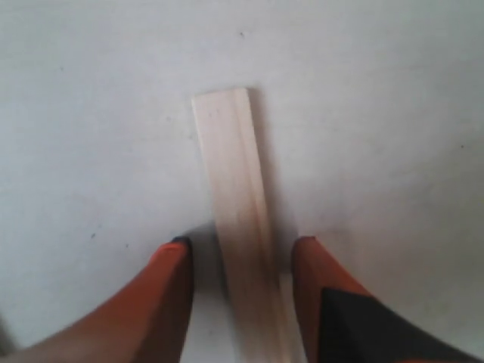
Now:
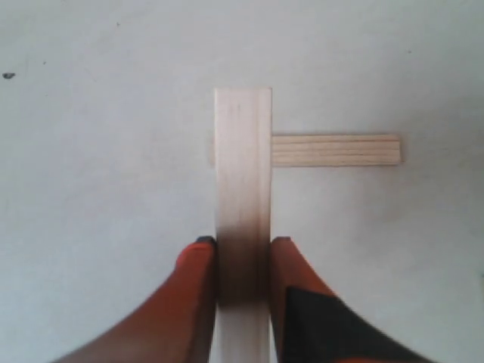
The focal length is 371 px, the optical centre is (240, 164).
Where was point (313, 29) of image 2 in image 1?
out of view
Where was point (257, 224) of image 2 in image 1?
moved
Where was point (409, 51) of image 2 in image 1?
out of view
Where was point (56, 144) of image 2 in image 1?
out of view
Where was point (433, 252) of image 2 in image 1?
out of view
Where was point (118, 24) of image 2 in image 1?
out of view
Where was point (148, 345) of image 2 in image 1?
on the gripper
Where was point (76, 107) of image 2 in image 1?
out of view
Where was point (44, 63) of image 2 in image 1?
out of view
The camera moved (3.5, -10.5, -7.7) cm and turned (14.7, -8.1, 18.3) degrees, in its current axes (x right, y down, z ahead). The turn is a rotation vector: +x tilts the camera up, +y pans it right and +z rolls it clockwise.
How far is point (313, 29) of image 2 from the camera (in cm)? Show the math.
Same point in image 1: out of view, so can't triangulate
Depth ~ 22.9 cm
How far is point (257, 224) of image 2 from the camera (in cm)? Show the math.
Same point in image 1: it moved, so can't triangulate
Depth ~ 10.7 cm
